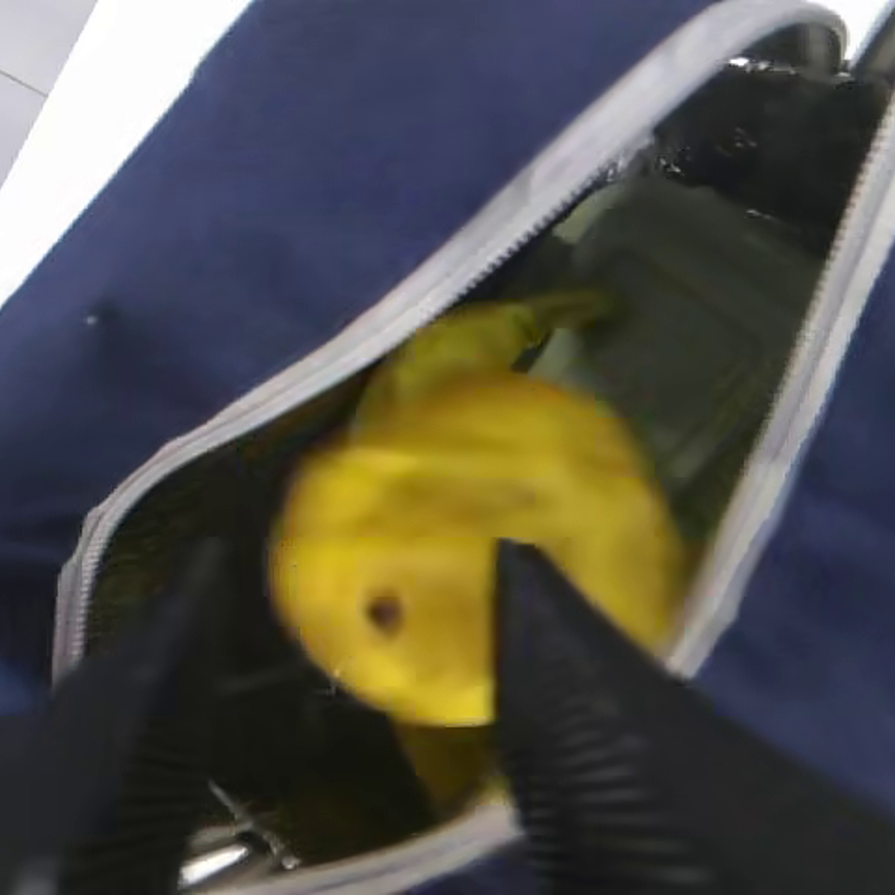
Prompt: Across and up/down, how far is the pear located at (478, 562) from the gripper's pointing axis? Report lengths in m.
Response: 0.026 right, 0.027 down

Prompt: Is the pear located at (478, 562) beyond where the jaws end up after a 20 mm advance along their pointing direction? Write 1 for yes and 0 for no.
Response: 1

